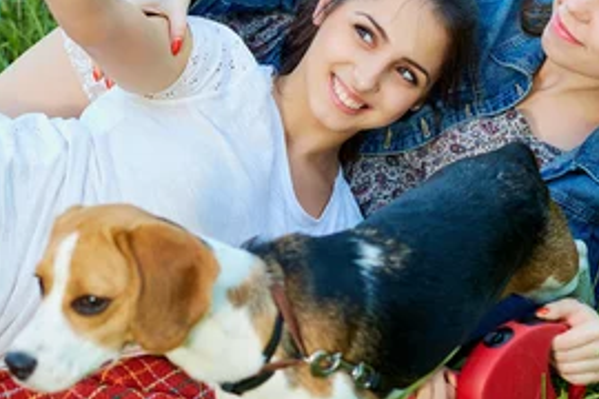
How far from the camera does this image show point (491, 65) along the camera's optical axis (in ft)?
12.9

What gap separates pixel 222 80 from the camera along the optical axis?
11.5 feet

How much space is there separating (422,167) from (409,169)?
4 cm

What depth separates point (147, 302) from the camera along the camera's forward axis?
243 cm

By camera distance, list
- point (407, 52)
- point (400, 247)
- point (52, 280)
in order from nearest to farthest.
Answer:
point (52, 280) < point (400, 247) < point (407, 52)

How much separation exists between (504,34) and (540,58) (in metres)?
0.14

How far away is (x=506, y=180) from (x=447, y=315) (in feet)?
1.34

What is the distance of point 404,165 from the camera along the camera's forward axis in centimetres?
389

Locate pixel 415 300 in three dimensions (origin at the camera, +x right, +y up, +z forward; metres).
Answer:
(0.24, -0.21, 2.89)

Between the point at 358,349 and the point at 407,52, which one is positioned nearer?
the point at 358,349

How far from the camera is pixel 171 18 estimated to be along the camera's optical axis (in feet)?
11.1

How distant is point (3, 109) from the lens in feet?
13.0

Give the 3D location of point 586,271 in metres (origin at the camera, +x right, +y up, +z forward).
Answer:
(0.72, -0.18, 3.51)

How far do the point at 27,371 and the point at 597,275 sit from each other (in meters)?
1.73

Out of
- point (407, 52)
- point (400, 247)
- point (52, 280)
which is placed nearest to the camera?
point (52, 280)

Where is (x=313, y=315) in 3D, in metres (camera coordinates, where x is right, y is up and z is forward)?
(0.03, -0.23, 2.73)

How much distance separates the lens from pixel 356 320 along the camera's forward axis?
2.79m

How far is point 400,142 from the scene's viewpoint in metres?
3.89

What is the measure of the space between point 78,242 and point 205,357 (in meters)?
0.36

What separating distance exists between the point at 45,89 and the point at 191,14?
19.0 inches

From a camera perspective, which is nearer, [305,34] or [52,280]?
[52,280]

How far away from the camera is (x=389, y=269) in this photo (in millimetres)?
2884

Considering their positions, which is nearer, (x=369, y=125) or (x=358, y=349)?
(x=358, y=349)
